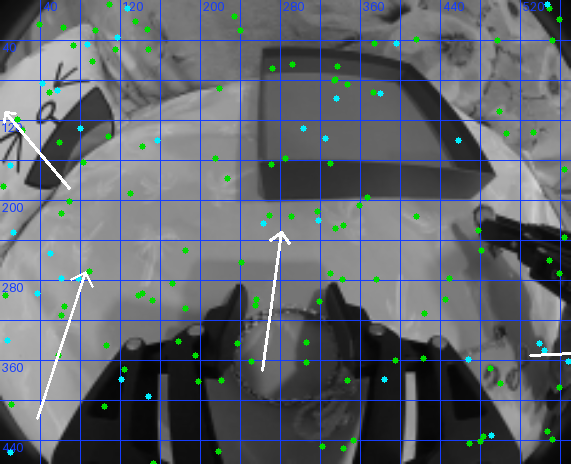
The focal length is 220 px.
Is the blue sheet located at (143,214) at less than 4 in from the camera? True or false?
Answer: False
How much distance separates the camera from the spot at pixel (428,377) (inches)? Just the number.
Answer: 2.1
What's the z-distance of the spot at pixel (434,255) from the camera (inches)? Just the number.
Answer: 5.7
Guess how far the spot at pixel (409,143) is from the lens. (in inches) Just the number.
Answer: 8.4
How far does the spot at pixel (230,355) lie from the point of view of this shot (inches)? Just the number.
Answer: 3.0
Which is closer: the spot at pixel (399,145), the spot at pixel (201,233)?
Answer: spot at pixel (201,233)
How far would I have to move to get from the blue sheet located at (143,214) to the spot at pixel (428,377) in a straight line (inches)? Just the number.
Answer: 8.7
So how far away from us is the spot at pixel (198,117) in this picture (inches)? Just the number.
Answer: 9.6
